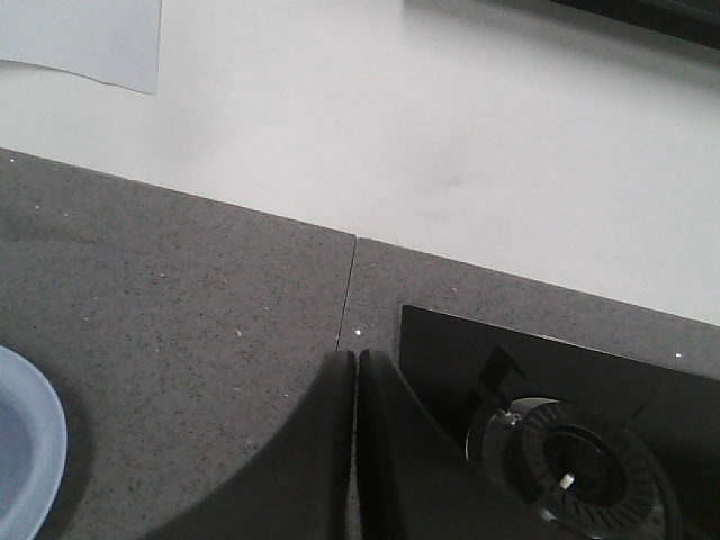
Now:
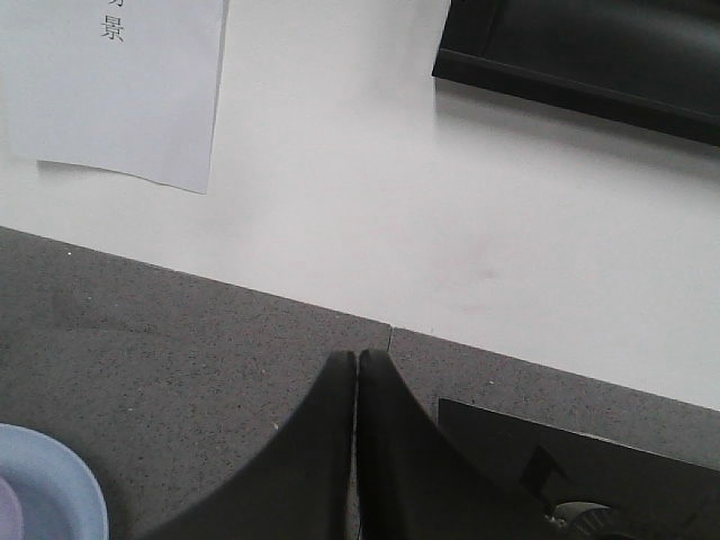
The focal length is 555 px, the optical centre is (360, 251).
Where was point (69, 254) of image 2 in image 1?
[11, 161]
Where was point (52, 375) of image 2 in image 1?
[1, 285]
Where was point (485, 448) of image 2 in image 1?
[446, 350]
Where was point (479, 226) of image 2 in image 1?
[446, 131]
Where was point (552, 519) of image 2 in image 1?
[508, 413]
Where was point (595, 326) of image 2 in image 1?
[558, 233]
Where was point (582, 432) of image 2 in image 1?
[540, 334]
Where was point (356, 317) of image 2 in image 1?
[320, 227]
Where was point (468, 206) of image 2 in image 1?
[435, 109]
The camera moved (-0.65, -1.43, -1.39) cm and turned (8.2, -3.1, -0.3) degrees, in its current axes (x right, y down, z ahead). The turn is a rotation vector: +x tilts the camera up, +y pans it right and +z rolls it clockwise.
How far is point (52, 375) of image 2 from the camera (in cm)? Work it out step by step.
Match in image 1: (1, 285)
Lens distortion: small
With the camera's turn undone = (1, 285) rotated by (-8.2, 3.1, 0.3) degrees = (36, 362)
Shift in x = 36 - 52 = -16 px
Pixels from centre = 36 - 360 = -324 px
Depth = (focal length * move right - pixels from centre * move ahead) / shift = (555 * (-0.65) - (-324) * (-1.39)) / (-16) = (-360.75 - 450.36) / (-16) = -811.11 / (-16) = 50.7 cm
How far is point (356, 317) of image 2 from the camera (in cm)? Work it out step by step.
Match in image 1: (320, 227)
Lens distortion: small
With the camera's turn undone = (320, 227) rotated by (-8.2, 3.1, 0.3) degrees = (350, 306)
Shift in y = 306 - 317 = -11 px
Pixels from centre = 306 - 251 = 55 px
Depth = (focal length * move down - pixels from centre * move ahead) / shift = (555 * (-1.43) - 55 * (-1.39)) / (-11) = (-793.65 - (-76.45)) / (-11) = -717.2 / (-11) = 65.2 cm
